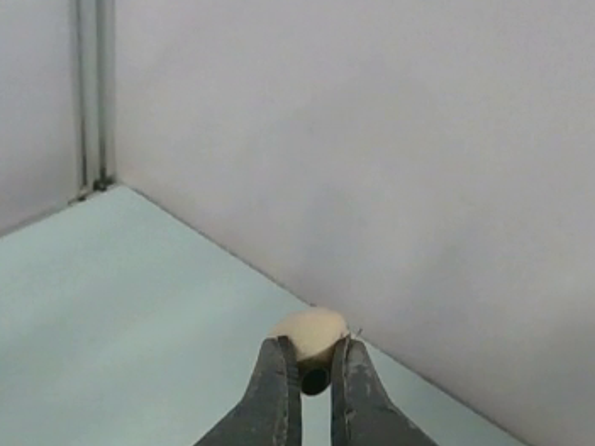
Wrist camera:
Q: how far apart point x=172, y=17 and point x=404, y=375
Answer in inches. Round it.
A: Approximately 15 inches.
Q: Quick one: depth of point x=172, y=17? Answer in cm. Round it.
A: The depth is 69 centimetres.
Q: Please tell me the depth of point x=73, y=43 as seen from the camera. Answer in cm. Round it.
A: The camera is 76 centimetres from point x=73, y=43.
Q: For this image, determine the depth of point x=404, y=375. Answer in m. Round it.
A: About 0.64 metres from the camera.
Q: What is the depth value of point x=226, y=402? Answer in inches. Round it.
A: I'd estimate 23 inches.
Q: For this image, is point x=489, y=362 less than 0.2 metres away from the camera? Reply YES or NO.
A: NO
